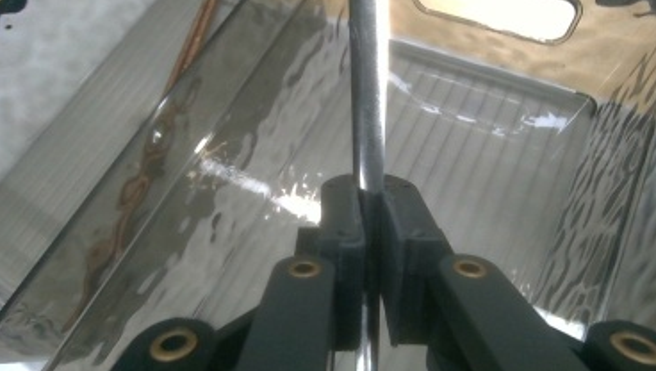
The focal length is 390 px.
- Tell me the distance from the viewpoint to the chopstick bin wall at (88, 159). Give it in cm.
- I'd estimate 26.2 centimeters.
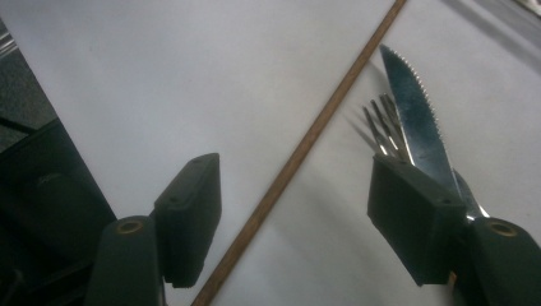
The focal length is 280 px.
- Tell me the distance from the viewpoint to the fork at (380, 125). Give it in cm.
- I'd estimate 14.3 centimeters.
